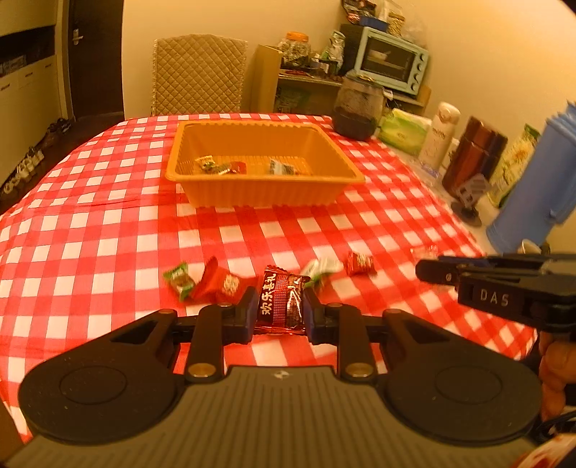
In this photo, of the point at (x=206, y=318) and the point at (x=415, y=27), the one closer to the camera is the point at (x=206, y=318).
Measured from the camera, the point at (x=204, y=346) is 0.07 m away.
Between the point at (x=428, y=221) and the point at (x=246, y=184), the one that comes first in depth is the point at (x=246, y=184).
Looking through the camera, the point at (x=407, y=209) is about 0.46 m away.
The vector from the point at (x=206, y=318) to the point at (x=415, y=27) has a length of 1.66 m.
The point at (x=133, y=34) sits 0.94 m from the camera.
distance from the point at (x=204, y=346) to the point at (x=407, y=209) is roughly 0.47 m
